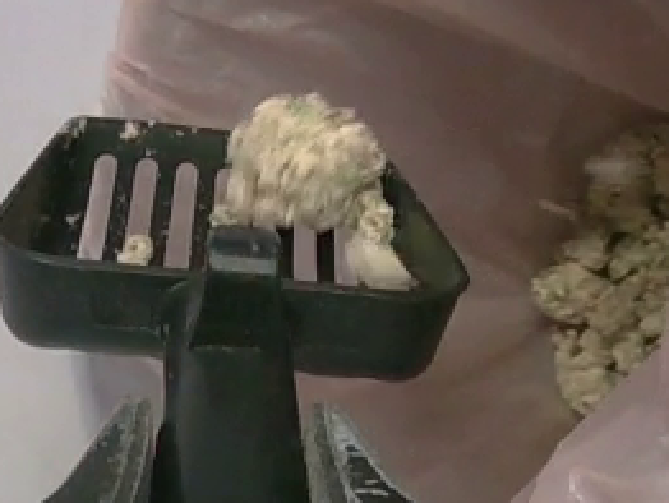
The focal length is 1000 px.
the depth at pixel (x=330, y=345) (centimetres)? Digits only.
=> 20.7
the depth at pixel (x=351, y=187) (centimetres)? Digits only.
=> 25.4
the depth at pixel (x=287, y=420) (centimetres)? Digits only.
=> 13.5
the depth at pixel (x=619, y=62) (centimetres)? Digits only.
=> 37.3
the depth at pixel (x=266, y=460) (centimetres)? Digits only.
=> 12.7
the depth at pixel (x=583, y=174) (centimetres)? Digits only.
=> 45.2
